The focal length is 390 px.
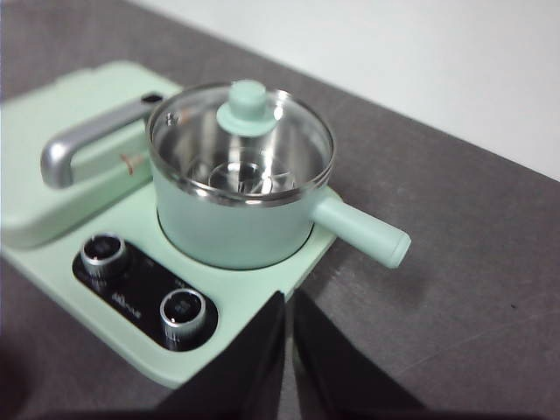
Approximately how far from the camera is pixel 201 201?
0.950ft

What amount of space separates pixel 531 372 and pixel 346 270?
0.652 ft

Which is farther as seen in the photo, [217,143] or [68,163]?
[217,143]

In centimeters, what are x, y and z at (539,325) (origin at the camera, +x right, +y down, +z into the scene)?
(26.7, 12.4, 41.9)

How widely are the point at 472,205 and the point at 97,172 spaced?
0.465 meters

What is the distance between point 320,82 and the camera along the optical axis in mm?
728

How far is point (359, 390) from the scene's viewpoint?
0.232 feet

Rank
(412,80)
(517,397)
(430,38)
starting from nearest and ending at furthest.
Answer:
(517,397)
(430,38)
(412,80)

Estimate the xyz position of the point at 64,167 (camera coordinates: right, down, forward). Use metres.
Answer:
(-0.182, -0.034, 0.324)

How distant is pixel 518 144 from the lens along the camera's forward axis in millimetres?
618

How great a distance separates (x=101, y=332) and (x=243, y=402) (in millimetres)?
267

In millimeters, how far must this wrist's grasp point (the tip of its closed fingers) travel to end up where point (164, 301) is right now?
197

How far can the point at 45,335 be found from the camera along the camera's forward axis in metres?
0.336

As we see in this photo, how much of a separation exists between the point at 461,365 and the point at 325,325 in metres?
0.341

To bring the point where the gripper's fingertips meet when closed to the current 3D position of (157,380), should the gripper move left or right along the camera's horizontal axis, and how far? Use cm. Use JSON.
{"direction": "left", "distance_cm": 9.2}

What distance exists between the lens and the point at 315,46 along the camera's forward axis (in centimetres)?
71.4

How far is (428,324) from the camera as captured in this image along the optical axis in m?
0.401

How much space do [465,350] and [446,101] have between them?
0.412 metres

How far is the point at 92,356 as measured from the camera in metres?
0.330

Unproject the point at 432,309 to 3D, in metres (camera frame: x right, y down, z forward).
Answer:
(0.152, 0.105, 0.414)

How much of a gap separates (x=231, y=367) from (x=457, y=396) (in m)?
0.347

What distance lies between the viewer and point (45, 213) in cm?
32.1

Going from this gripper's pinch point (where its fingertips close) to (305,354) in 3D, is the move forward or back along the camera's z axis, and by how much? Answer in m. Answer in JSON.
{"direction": "back", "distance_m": 0.032}

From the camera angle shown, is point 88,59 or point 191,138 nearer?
point 191,138

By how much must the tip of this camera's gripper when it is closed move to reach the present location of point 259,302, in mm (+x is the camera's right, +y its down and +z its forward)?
(-24, 48, 204)

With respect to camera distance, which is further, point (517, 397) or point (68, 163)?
point (517, 397)

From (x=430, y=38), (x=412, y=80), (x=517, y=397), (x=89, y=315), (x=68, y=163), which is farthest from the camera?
(x=412, y=80)
